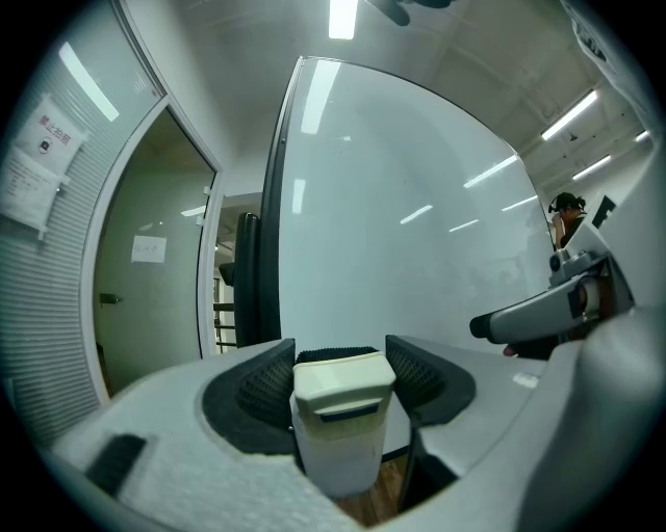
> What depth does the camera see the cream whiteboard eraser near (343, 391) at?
0.060 meters.
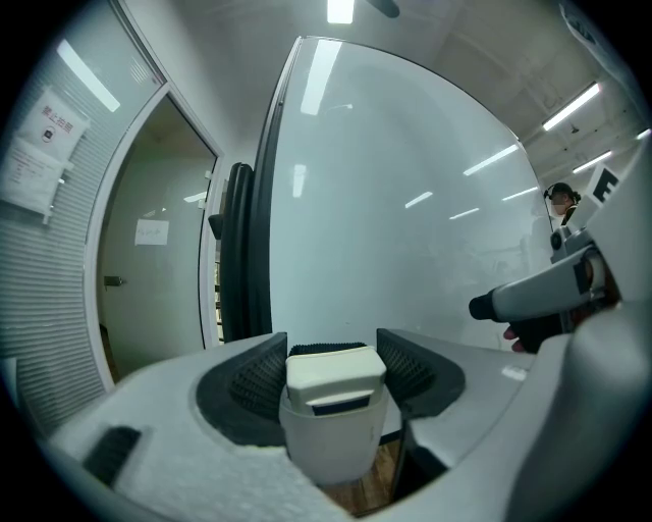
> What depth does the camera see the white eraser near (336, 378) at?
0.062 meters.
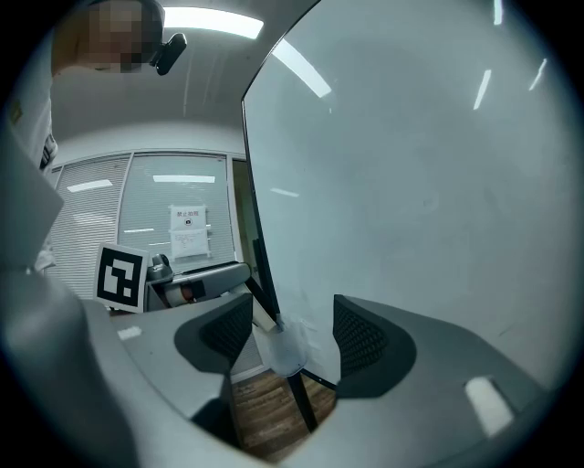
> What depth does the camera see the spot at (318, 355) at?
0.197 meters.
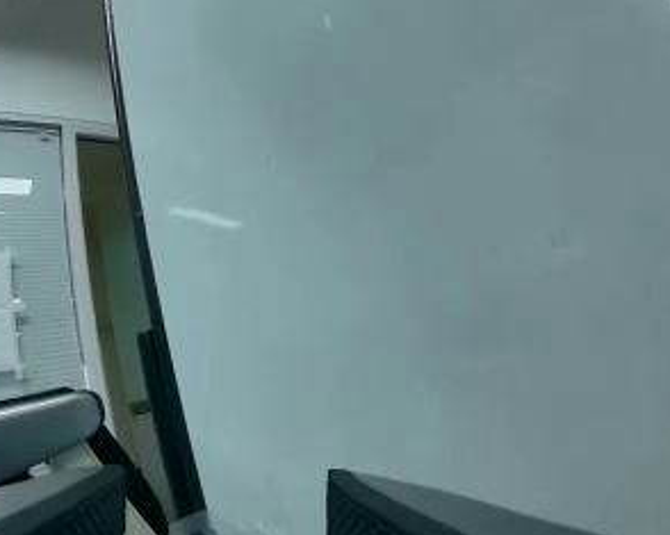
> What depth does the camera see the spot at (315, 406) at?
0.191 meters.
